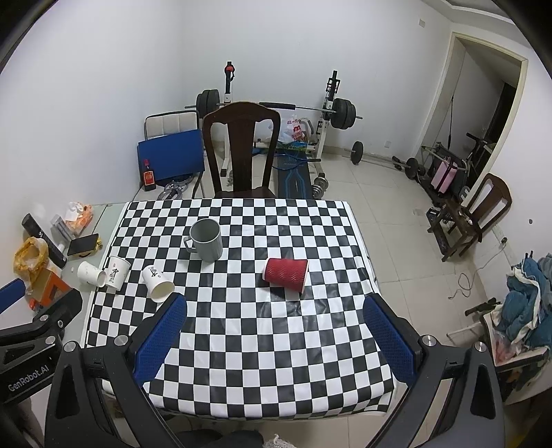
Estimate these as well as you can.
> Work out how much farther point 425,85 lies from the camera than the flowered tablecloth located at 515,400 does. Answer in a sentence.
I can't spot any flowered tablecloth.
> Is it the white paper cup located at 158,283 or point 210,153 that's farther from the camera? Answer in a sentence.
Point 210,153 is deeper.
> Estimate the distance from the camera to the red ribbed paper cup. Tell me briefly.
Depth: 513 mm.
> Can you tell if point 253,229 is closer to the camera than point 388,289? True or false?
True.
